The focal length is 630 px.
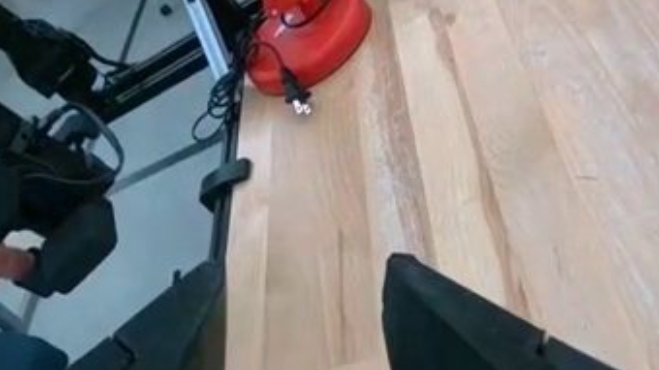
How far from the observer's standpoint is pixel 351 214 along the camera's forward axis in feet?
1.66

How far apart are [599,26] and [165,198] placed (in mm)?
2013

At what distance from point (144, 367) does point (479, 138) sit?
0.44 m

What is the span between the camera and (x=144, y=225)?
7.483ft

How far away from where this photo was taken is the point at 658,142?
0.41 meters

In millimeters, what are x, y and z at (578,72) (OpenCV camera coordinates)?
(175, -81, 474)

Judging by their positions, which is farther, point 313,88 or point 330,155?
point 313,88

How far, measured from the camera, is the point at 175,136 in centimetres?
257.1

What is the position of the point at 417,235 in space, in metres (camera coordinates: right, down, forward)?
(0.060, 0.035, 0.458)

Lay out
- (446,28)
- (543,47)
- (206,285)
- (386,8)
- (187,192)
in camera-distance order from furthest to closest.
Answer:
(187,192) → (386,8) → (446,28) → (543,47) → (206,285)

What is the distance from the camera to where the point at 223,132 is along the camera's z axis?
0.68 metres

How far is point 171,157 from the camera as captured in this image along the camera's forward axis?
2.46 m

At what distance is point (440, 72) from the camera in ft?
1.81

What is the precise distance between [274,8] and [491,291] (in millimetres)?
388

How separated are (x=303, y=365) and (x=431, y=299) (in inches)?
14.46

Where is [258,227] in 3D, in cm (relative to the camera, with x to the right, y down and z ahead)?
(-6.4, 3.8, 55.2)

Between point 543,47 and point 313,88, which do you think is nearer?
point 543,47

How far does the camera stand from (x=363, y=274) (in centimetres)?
46.1

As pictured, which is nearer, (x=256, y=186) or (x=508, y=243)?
(x=508, y=243)

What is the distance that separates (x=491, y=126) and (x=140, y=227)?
6.546ft

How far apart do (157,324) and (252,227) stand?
484 millimetres

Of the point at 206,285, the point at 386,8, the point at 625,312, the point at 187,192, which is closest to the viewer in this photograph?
the point at 206,285

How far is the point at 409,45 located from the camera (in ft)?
1.96
